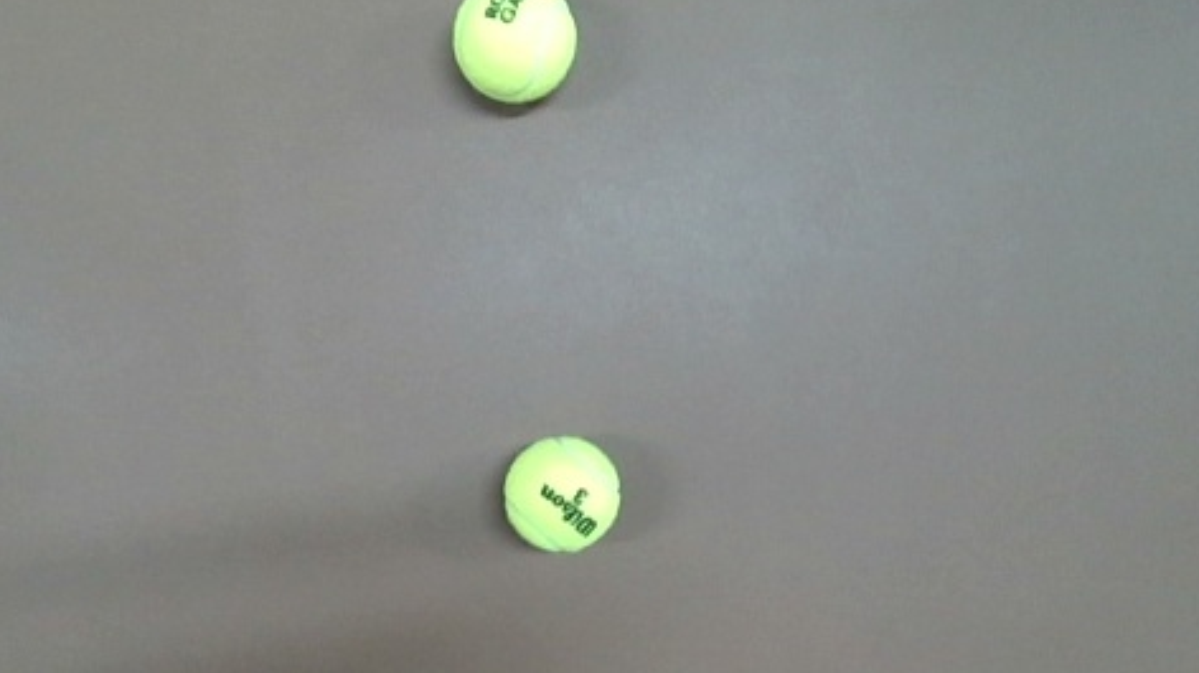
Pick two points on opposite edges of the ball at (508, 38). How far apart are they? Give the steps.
Physical size: about 6.7 cm
Endpoints: (453, 38), (575, 38)
Size in pixels = 575 - 453 = 122 px
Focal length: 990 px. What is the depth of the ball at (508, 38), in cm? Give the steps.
Distance = focal length * physical size / size in pixels = 990 * 6.7 / 122 = 54.4 cm
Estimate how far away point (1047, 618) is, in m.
0.623
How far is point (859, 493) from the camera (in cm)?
61.5
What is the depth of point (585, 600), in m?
0.629
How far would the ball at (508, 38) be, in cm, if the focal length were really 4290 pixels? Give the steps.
Distance = focal length * physical size / size in pixels = 4290 * 6.7 / 122 = 235.6 cm
